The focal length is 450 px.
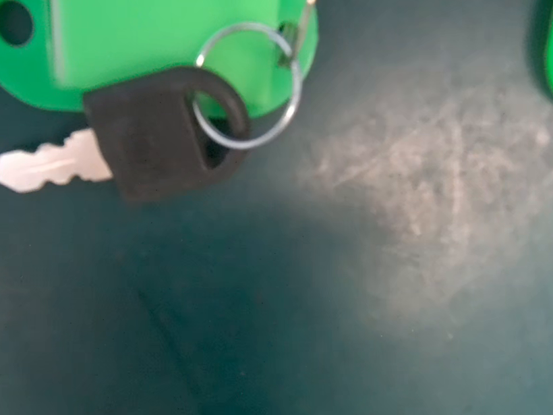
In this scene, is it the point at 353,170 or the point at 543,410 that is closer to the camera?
the point at 353,170

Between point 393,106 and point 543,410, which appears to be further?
point 543,410

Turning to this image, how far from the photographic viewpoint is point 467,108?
7.2 centimetres

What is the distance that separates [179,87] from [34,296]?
44mm

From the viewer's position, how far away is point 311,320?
0.259ft

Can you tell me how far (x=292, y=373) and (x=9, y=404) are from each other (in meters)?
0.055

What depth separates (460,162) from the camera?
0.072 meters

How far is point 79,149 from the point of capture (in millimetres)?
67

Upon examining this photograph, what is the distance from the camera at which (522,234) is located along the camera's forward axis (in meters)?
0.077

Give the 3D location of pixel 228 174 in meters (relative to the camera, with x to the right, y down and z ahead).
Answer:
(-0.007, -0.004, 0.066)

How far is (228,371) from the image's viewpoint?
0.268 feet

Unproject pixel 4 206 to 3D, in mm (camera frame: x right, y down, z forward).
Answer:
(-45, 0, 70)

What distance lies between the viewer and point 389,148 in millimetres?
70

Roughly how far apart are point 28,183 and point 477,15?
0.071m

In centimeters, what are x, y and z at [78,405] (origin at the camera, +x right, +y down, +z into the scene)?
(-3.8, 3.6, 8.5)

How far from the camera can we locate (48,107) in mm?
63

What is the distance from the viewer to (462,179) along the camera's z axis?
73mm

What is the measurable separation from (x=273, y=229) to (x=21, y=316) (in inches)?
1.87

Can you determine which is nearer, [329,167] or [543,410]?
[329,167]

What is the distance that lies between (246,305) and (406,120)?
38mm
